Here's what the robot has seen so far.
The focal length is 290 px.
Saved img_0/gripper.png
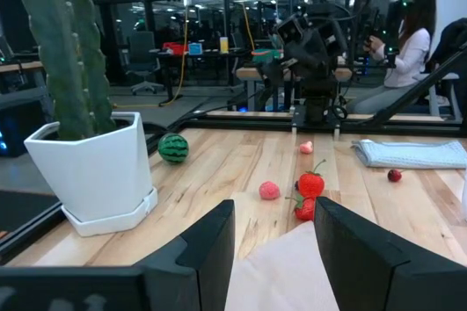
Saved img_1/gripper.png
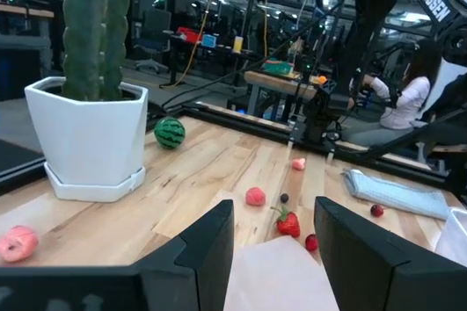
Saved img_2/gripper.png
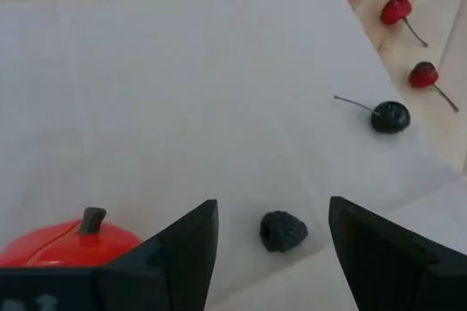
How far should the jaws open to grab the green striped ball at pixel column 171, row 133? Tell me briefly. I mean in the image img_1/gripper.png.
Looks like 2.4 inches.
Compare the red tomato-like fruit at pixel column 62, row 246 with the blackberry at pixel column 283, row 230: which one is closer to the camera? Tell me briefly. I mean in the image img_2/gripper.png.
The nearer one is the red tomato-like fruit.
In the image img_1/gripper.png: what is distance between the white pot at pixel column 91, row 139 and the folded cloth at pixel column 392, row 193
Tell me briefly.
approx 21.4 inches
